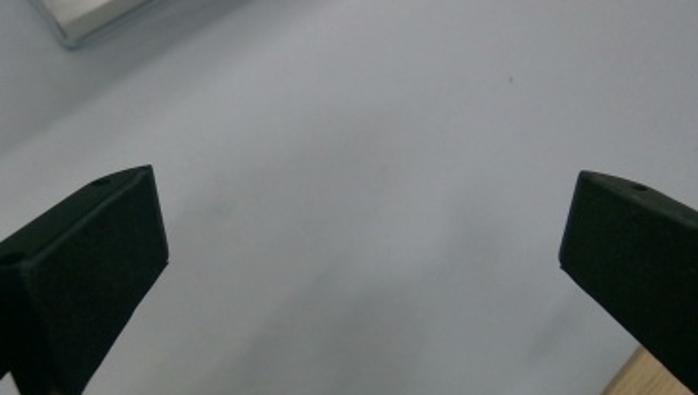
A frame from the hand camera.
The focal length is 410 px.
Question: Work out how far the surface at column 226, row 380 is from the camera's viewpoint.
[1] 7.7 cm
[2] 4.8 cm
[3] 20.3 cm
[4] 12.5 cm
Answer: 4

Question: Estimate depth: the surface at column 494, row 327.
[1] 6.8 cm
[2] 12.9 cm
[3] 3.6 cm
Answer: 2

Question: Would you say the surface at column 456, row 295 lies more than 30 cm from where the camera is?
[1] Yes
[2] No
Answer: 2

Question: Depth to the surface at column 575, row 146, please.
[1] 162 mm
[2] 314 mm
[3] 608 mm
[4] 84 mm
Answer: 1

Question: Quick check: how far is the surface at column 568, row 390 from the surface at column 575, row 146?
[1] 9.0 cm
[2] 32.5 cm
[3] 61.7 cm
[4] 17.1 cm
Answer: 1

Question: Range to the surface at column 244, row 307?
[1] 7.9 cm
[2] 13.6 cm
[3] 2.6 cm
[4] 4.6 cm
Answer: 2

